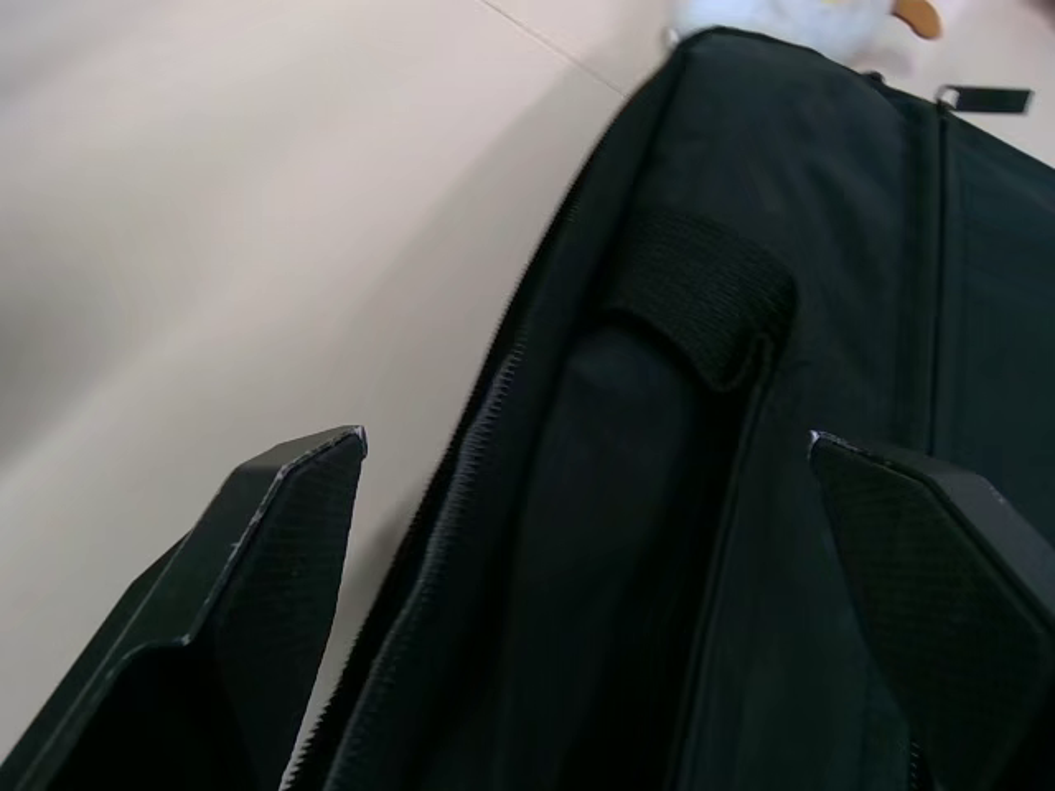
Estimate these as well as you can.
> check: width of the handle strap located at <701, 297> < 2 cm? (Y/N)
N
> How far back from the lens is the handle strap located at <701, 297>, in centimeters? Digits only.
15.0
